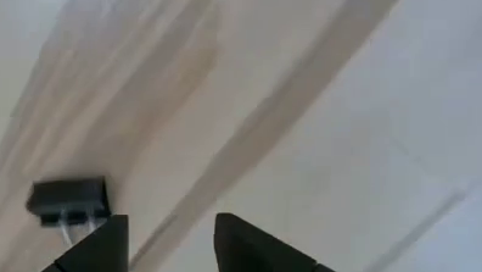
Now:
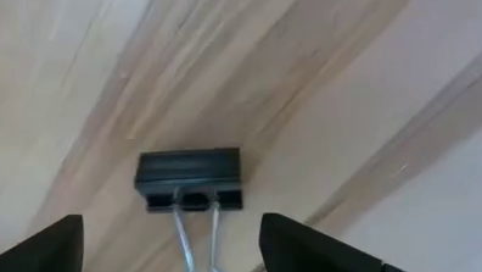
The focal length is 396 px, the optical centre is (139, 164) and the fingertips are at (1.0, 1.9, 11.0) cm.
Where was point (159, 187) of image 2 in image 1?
[50, 208]
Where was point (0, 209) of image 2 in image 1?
out of view
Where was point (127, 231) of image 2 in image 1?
[26, 243]
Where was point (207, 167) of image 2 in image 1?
[84, 191]
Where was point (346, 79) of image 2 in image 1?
[172, 126]
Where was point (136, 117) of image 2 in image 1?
[29, 157]
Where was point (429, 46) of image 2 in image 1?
[223, 104]
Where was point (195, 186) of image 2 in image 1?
[76, 205]
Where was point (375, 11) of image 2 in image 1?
[186, 80]
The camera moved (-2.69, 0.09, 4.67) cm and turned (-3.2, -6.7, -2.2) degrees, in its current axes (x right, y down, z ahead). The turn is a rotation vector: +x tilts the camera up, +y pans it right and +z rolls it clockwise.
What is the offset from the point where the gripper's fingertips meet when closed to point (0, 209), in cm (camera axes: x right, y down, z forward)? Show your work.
Same point in image 1: out of view, so can't triangulate
Estimated depth: about 16.0 cm
Right of the camera = (x - centre x) * depth / focal length = (0 - 139) * 16.0 / 396 = -5.6 cm
Down from the camera = (y - centre y) * depth / focal length = (209 - 164) * 16.0 / 396 = 1.8 cm
From the fingertips = (right, down, depth) - fingertips = (-5.6, 1.8, 16.0) - (1.0, 1.9, 11.0) = (-6.6, -0.1, 5.0) cm
Would the fingertips close on that exact spot? no
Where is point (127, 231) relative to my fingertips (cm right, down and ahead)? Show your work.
Same point in image 1: (26, 243)
Lens distortion: small
Without the rotation = (26, 243) rotated by (3.2, 6.7, 2.2) degrees = (73, 215)
Parallax in x = 73 - 127 = -54 px
Pixels from centre = 73 - 139 = -66 px
Depth = (focal length * move right - pixels from centre * move ahead) / parallax = (396 * (-2.69) - (-66) * 4.67) / (-54) = (-1065.24 - (-308.22)) / (-54) = -757.02 / (-54) = 14.0 cm
Right of the camera = (x - centre x) * depth / focal length = (127 - 139) * 14.0 / 396 = -0.4 cm
Down from the camera = (y - centre y) * depth / focal length = (231 - 164) * 14.0 / 396 = 2.4 cm
From the fingertips = (right, down, depth) - fingertips = (-0.4, 2.4, 14.0) - (1.0, 1.9, 11.0) = (-1.4, 0.5, 3.0) cm
Would the fingertips close on that exact spot? no
